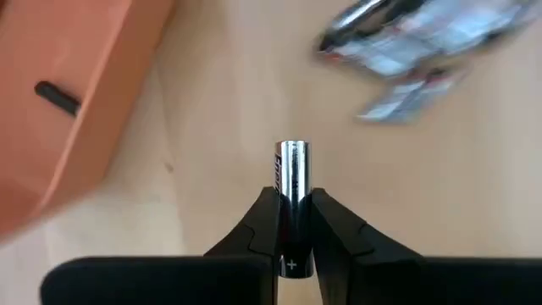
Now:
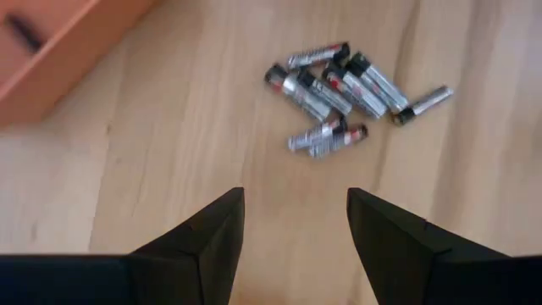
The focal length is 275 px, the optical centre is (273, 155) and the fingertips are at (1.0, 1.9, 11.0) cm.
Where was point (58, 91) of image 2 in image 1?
[109, 148]
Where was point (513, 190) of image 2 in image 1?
out of view
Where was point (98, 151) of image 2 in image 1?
[166, 192]
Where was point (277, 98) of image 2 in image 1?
[333, 70]
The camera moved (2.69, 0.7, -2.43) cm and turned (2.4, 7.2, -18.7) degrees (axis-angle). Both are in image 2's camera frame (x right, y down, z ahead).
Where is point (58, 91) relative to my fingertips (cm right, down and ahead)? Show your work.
In image 1: (109, 148)
Lens distortion: small, but there's too little parallax to triangulate reliably
Depth by eye ≈ 17.8 cm
Right of the camera ≈ -14.1 cm
Down from the camera ≈ -4.2 cm
Offset = (right, down, depth) − fingertips = (-14.1, -4.2, 17.8) − (1.0, 1.9, 11.0) = (-15.1, -6.1, 6.8) cm
Between the fingers? no
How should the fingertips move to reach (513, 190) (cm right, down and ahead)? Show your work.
In image 1: out of view, so can't triangulate
Depth by eye ≈ 21.0 cm
Right of the camera ≈ 18.6 cm
Down from the camera ≈ 2.7 cm
Offset = (right, down, depth) − fingertips = (18.6, 2.7, 21.0) − (1.0, 1.9, 11.0) = (17.6, 0.8, 10.0) cm
Between the fingers? no
